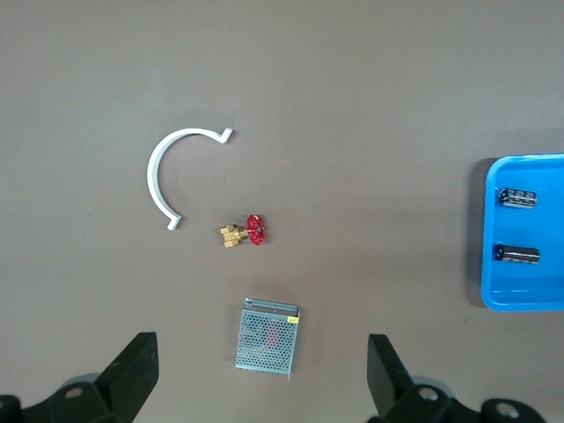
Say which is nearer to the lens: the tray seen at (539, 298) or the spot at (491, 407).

The spot at (491, 407) is in front.

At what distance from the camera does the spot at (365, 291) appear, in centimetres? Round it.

Somewhere near 64 cm.

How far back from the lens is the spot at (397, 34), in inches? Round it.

I'd say 23 in.

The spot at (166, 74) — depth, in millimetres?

Around 599 mm.

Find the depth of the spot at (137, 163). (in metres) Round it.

Looks like 0.62 m.

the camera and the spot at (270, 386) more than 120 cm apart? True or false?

false

